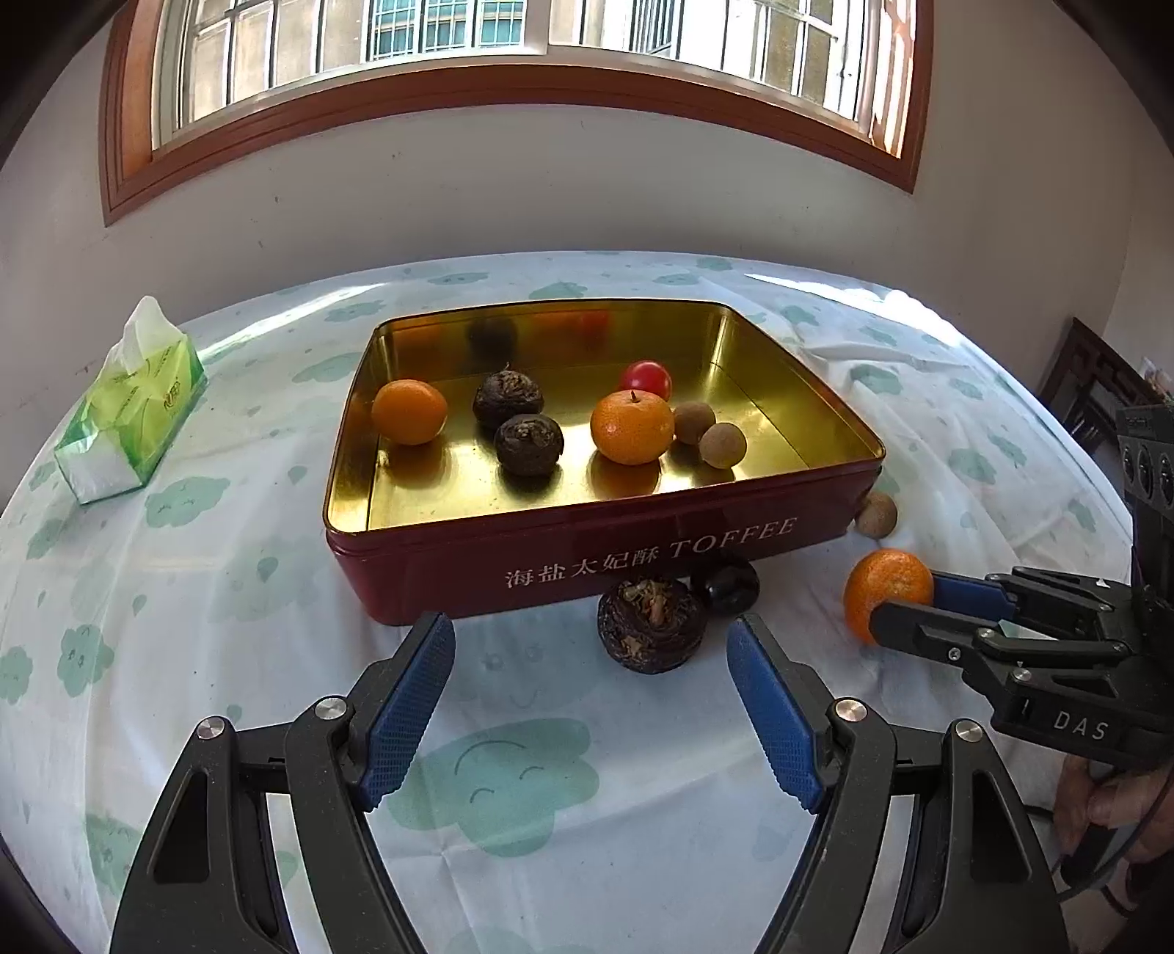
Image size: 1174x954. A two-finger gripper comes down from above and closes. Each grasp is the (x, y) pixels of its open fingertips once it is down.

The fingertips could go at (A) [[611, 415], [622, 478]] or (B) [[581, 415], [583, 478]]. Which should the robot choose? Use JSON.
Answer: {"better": "A", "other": "slips"}

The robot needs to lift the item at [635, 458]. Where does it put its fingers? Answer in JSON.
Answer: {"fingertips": [[561, 440], [697, 445]]}

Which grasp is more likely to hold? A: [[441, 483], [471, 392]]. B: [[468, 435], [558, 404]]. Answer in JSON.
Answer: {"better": "B", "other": "slips"}

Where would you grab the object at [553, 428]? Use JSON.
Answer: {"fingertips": [[483, 477], [546, 393]]}

